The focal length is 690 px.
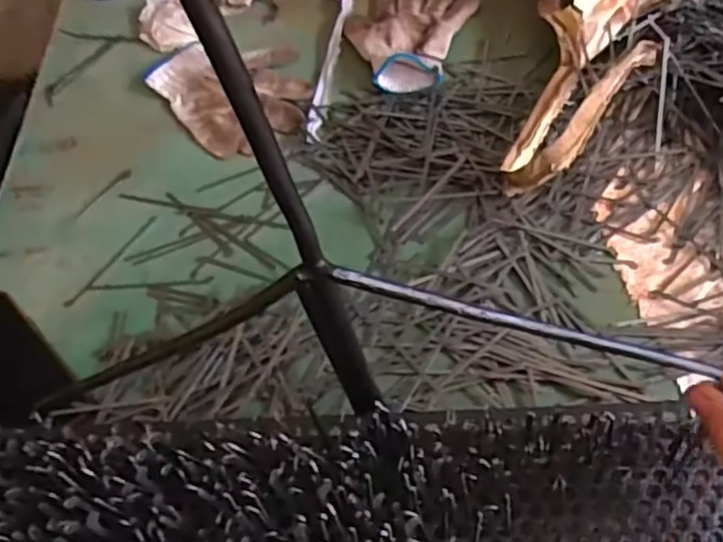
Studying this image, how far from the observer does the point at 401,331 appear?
55.4 cm

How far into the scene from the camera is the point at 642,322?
516mm

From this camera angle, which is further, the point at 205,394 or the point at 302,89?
the point at 302,89

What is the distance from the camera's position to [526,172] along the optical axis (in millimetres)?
561

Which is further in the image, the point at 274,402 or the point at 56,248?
the point at 56,248

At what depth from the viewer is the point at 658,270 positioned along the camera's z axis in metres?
0.538

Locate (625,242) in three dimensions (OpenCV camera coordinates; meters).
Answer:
(0.224, -0.025, 0.562)

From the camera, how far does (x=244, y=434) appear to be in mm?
399

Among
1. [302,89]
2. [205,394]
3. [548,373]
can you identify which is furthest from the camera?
[302,89]

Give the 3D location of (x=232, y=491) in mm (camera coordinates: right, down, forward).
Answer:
(-66, 116, 375)

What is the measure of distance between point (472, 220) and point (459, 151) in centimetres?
7.8

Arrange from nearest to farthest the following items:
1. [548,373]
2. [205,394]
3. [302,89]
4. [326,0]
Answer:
[548,373], [205,394], [302,89], [326,0]

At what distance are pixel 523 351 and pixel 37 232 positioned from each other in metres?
0.465

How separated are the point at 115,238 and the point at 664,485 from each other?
1.715 ft

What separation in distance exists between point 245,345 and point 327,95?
0.986 ft

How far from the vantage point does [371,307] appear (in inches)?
22.55

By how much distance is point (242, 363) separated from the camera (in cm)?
56.3

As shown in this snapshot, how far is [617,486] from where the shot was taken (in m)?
0.361

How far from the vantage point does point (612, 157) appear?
2.012ft

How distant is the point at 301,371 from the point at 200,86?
1.233ft

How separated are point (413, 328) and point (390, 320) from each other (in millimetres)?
20

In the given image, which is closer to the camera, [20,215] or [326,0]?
[20,215]

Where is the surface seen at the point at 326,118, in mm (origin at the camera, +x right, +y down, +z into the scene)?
(-32, -153, 718)
